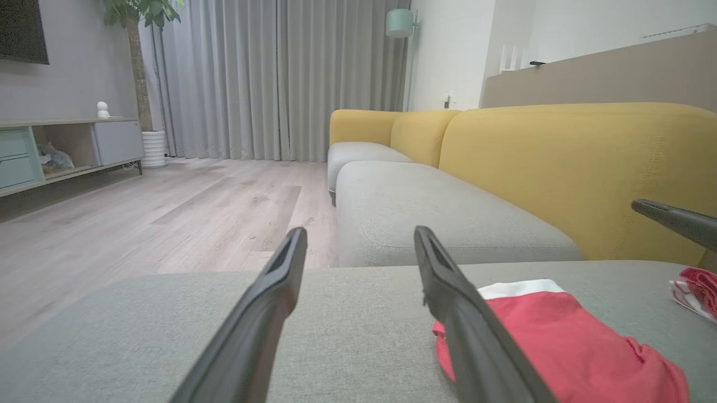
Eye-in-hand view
camera proximity the pleated curtains at pixel (252, 79) vs the lamp shade at pixel (399, 23) = lamp shade
camera proximity the floor at pixel (140, 224) vs the point at (324, 20) = floor at pixel (140, 224)
camera proximity the point at (350, 355) vs the point at (88, 214) = point at (350, 355)
camera proximity the point at (453, 341) vs the point at (441, 96) = point at (453, 341)
camera proximity the point at (184, 214) vs the point at (450, 196) = point at (450, 196)
the lamp shade at pixel (399, 23) to the point at (453, 341) dist (m) = 3.33
